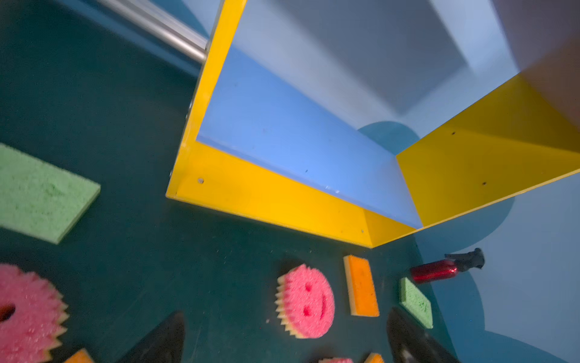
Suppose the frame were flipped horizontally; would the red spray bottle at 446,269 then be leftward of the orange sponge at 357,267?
yes
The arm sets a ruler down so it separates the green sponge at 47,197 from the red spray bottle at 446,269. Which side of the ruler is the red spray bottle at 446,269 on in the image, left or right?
right
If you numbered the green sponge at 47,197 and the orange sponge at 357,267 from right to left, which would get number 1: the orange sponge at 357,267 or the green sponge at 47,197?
the orange sponge
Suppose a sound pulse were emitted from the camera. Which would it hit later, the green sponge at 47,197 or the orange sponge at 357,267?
the orange sponge
